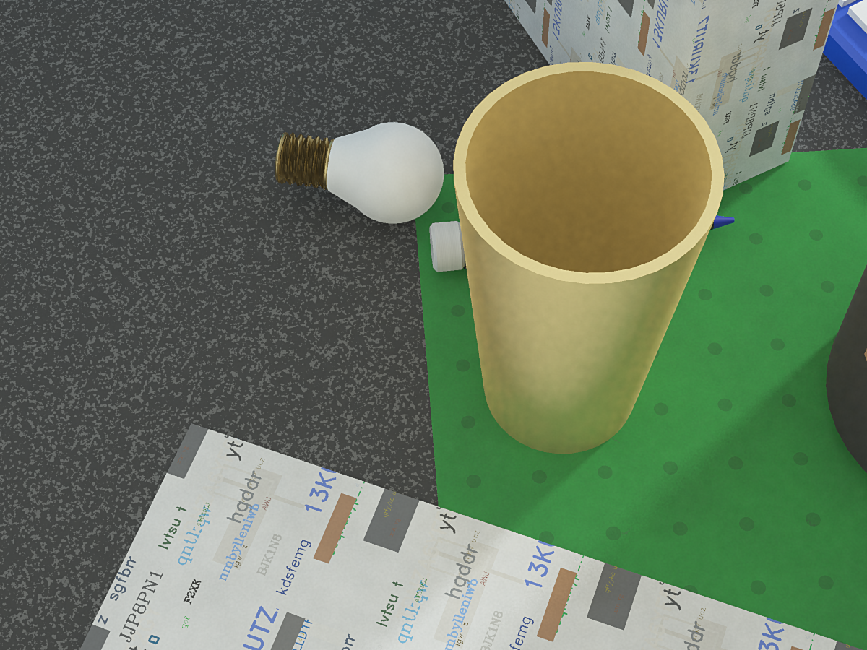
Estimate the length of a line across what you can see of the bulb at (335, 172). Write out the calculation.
Physical size ≈ 5.4 cm
Opposite edges: (275, 172), (443, 172)
Apparent size = 443 - 275 = 168 px
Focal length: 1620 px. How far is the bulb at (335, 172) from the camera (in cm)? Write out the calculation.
Depth = focal length × physical size / apparent size = 1620 × 5.4 / 168 = 52.1 cm
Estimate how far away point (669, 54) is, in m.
0.467
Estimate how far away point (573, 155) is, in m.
0.439
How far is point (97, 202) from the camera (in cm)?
53.2
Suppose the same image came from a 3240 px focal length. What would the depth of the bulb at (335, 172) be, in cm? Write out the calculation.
Depth = focal length × physical size / apparent size = 3240 × 5.4 / 168 = 104.1 cm
